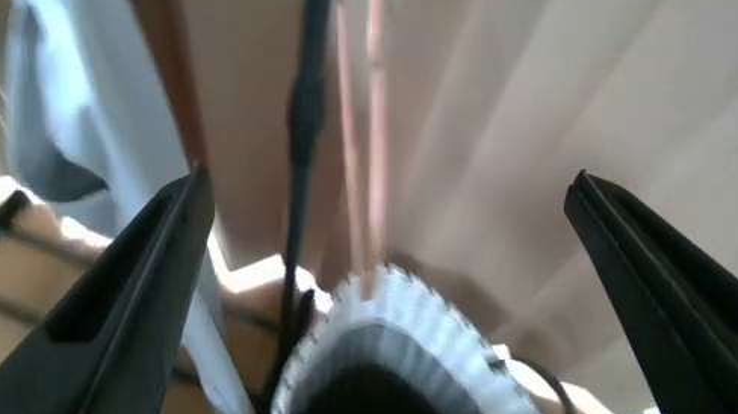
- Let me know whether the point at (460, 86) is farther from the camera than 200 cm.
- no
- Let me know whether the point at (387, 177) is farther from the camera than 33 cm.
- yes
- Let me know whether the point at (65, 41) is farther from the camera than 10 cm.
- yes
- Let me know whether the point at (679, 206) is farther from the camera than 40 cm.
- yes
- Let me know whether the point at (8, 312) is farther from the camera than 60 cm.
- yes
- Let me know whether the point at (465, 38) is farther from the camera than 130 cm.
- no
